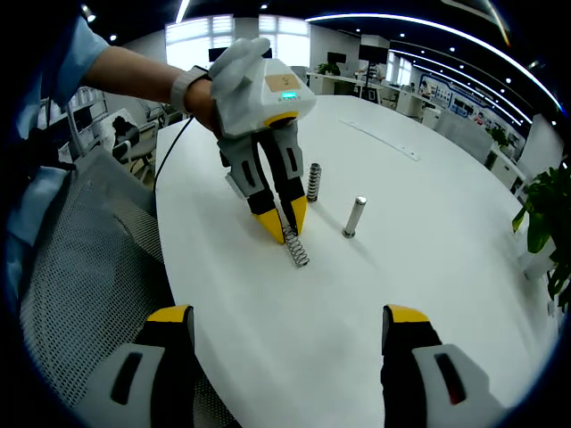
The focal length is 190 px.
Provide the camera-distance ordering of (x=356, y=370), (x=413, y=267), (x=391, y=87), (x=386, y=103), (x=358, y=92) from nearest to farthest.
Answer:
(x=356, y=370), (x=413, y=267), (x=358, y=92), (x=391, y=87), (x=386, y=103)

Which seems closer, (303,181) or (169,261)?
(169,261)

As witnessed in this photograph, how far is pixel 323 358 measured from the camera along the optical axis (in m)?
0.139

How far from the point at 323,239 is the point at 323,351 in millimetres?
134

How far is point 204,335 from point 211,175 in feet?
0.916

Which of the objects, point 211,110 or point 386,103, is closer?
point 211,110

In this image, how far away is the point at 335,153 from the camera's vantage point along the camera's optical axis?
39.1 cm

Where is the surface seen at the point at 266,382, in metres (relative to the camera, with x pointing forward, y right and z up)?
(0.122, -0.020, -0.144)

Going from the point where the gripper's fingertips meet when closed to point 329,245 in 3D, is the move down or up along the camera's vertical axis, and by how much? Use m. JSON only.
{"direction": "up", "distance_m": 0.031}

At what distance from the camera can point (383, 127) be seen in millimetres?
570

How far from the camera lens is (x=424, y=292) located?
177 mm

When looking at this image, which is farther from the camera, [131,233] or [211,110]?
[131,233]

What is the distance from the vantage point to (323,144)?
422mm

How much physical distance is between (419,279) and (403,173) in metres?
0.261

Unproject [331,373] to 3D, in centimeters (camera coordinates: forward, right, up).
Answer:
(12.8, 3.9, -13.9)

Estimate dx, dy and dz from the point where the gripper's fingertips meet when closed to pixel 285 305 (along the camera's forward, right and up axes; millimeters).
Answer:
(51, -8, -23)

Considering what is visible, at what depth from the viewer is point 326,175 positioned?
331mm

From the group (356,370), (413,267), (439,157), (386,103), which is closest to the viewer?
(356,370)

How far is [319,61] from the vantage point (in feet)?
12.483

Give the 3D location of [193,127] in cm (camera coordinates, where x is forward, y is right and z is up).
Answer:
(54.6, -33.9, 33.0)

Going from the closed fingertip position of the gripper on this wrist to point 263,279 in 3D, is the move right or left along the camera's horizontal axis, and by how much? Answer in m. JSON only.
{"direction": "left", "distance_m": 0.031}

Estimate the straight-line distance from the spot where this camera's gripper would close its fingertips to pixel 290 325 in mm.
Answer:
53

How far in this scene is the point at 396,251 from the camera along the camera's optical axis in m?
0.219

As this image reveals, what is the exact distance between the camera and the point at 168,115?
65.51 inches

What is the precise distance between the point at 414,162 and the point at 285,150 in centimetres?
40.0

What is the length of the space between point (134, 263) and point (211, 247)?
0.403ft

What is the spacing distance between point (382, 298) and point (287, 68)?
0.776 feet
